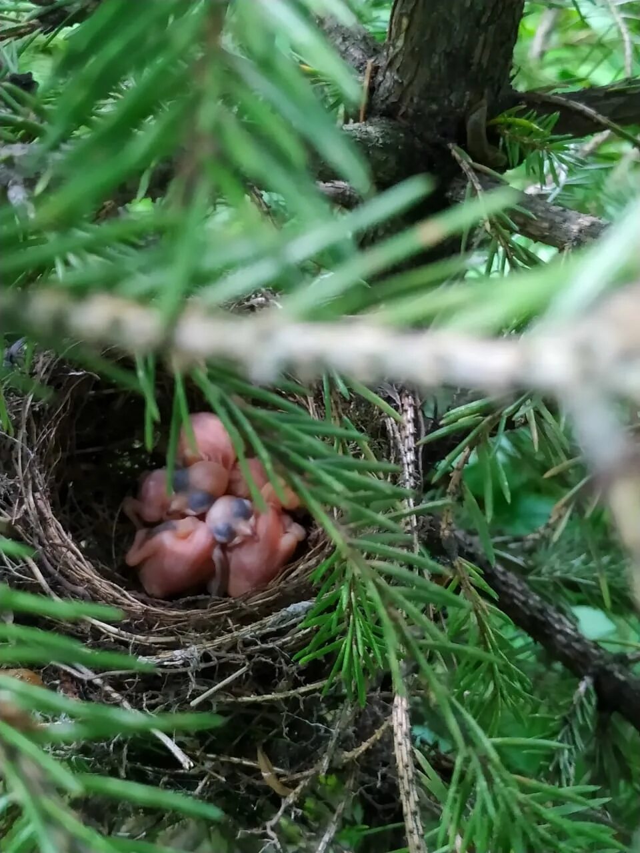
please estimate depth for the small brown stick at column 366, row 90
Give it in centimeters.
The small brown stick at column 366, row 90 sits 40.6 centimeters from the camera.

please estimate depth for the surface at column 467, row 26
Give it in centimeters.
The surface at column 467, row 26 sits 37.4 centimeters from the camera.

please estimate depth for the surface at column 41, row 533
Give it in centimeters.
The surface at column 41, row 533 sits 48.6 centimeters from the camera.

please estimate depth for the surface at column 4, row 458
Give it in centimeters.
The surface at column 4, row 458 sits 51.0 centimeters from the camera.

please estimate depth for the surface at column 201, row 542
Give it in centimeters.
The surface at column 201, row 542 sits 58.3 centimeters from the camera.

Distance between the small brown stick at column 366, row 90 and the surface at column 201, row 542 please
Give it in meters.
A straight line from the small brown stick at column 366, row 90 to the surface at column 201, row 542 would be 0.280 meters long.

